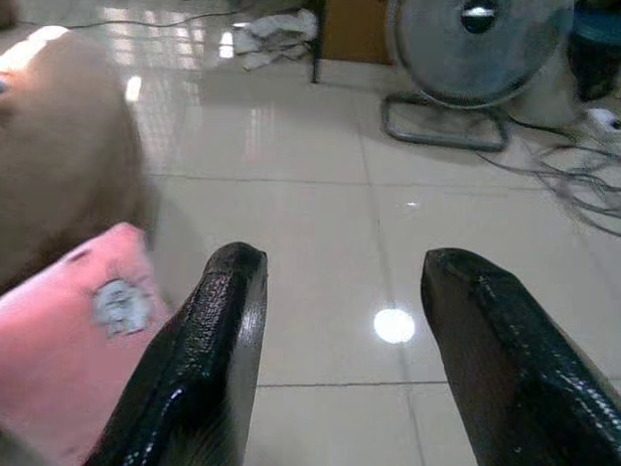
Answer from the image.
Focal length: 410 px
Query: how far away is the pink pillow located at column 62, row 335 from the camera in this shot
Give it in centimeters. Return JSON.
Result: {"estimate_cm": 46.0}
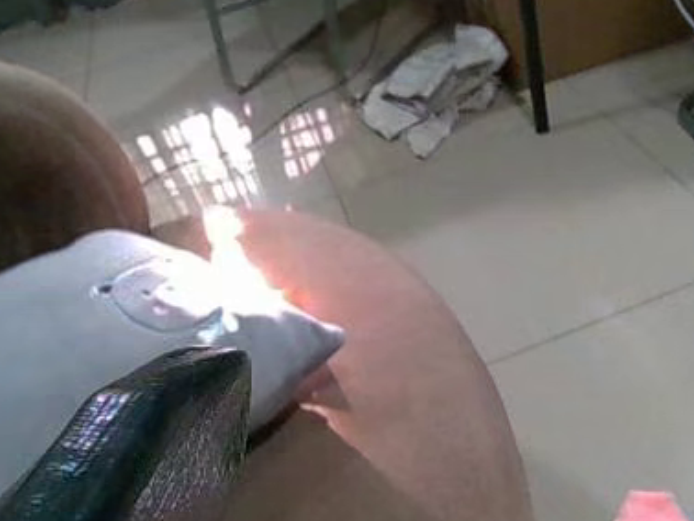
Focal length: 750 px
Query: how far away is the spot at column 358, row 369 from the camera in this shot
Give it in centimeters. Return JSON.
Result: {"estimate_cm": 57.3}
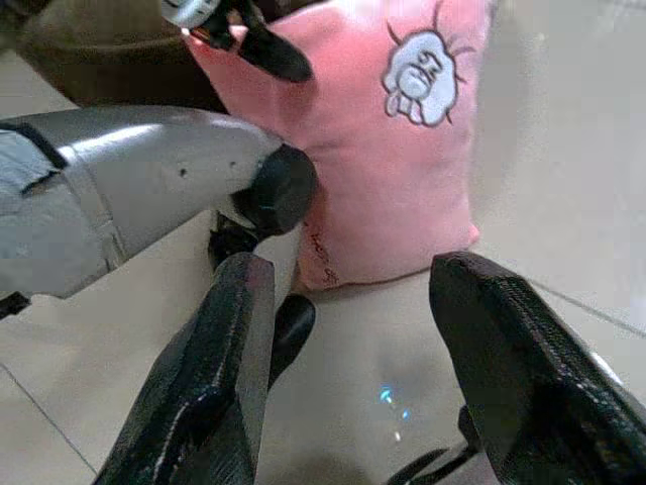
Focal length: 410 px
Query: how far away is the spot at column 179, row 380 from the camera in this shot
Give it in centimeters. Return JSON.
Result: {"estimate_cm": 6.0}
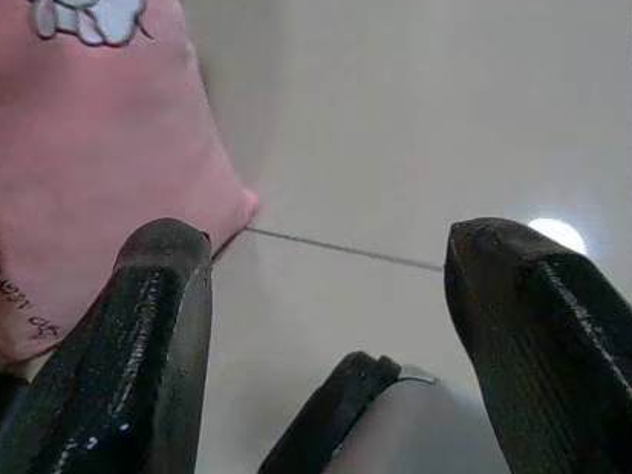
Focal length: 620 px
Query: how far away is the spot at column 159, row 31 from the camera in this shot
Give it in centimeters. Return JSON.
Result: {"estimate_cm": 35.9}
